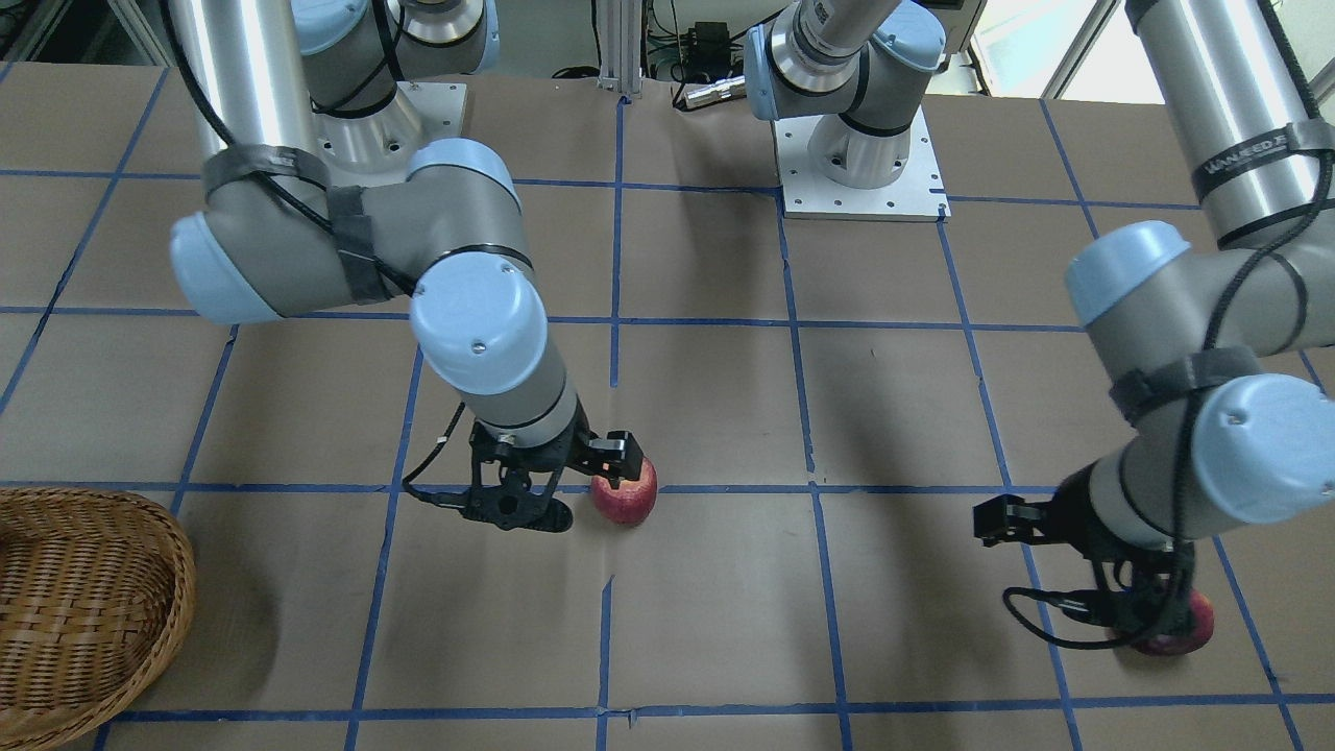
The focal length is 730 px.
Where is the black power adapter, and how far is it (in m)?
(705, 47), 2.236 m
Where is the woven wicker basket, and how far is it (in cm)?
(97, 589), 75.1 cm
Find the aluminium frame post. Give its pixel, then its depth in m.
(619, 21), 1.090 m
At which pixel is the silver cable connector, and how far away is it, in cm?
(702, 95), 117.5 cm
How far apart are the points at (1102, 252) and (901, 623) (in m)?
0.479
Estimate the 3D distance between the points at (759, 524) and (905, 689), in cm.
22.7
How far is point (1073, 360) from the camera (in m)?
0.980
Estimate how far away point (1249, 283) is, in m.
0.443
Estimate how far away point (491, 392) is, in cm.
45.5
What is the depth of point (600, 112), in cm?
116.1
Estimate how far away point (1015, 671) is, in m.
0.770
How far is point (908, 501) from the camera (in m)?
0.864
